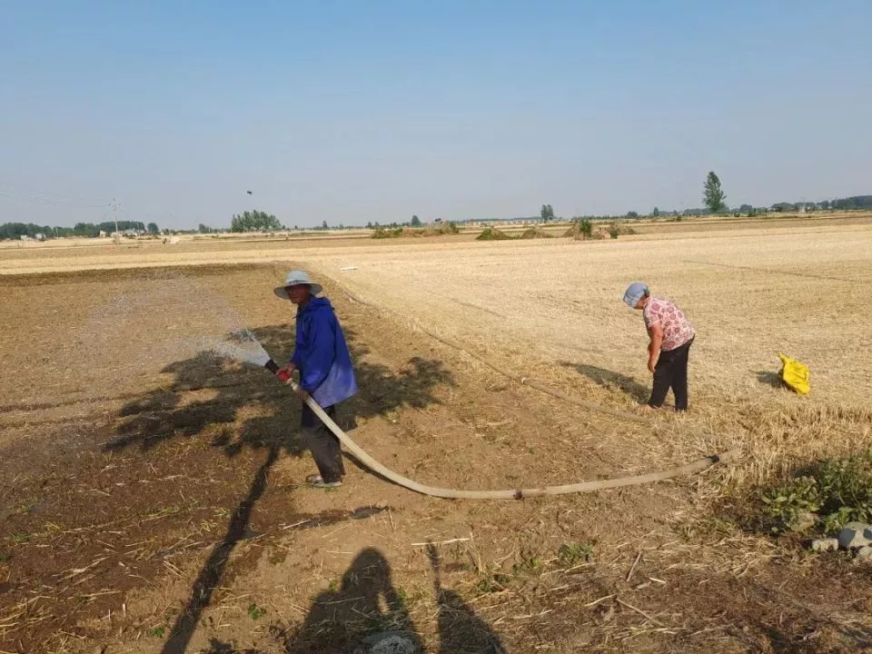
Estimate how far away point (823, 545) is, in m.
4.402
